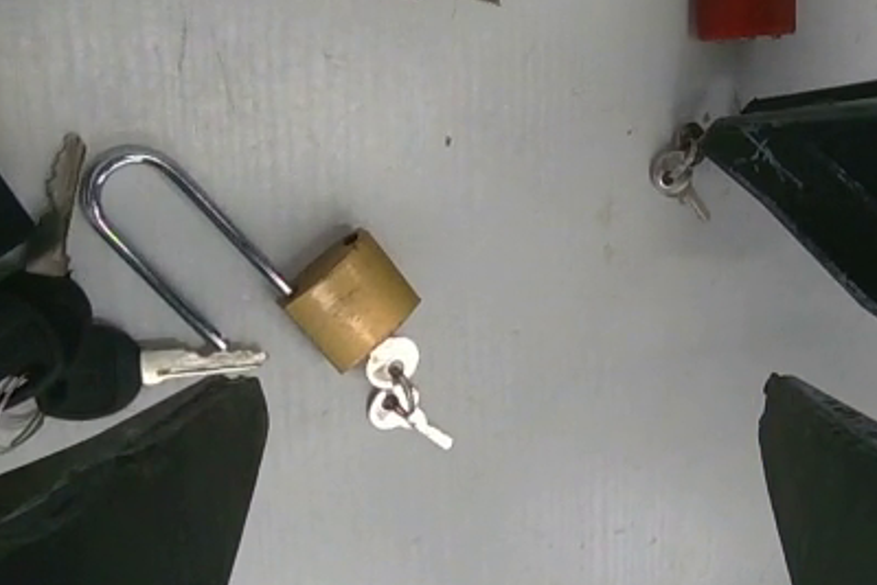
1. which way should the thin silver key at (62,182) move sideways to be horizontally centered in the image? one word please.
right
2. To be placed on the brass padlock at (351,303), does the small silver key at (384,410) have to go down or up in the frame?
up
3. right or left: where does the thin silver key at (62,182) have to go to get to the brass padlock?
right
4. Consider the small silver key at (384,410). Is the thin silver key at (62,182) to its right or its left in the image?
left
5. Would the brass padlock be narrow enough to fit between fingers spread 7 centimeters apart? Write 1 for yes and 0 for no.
1
